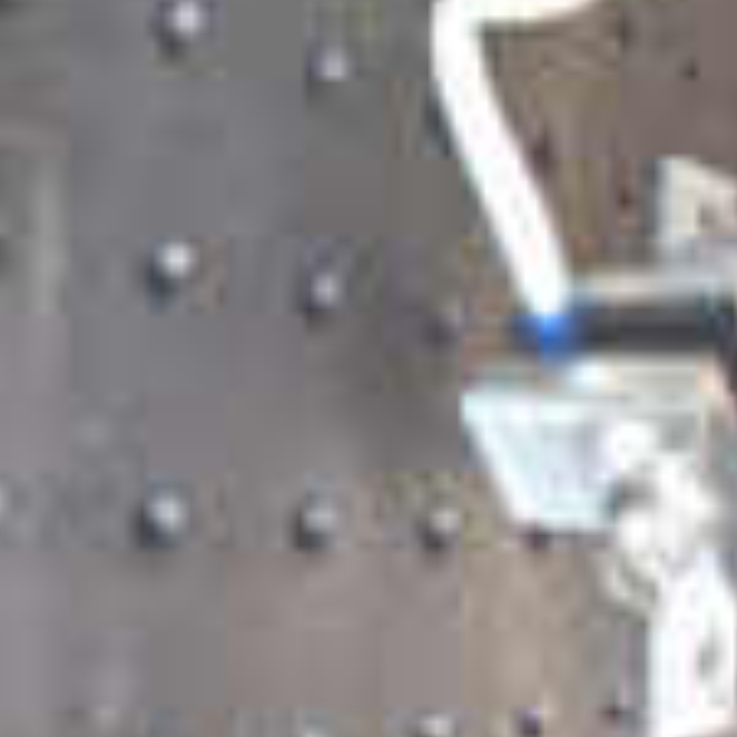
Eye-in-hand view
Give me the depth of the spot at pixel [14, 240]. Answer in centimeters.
The spot at pixel [14, 240] sits 12.0cm from the camera.

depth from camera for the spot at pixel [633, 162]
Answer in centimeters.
The spot at pixel [633, 162] appears at a camera distance of 19.9cm.

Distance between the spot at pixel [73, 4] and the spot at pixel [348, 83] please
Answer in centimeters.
The distance from the spot at pixel [73, 4] to the spot at pixel [348, 83] is 4.4cm.

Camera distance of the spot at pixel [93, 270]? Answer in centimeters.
Relative to the camera, the spot at pixel [93, 270] sits at a depth of 12.7cm.

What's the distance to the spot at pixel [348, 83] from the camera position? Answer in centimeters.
The camera sees the spot at pixel [348, 83] at a depth of 15.4cm.

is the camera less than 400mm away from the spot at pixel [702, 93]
yes

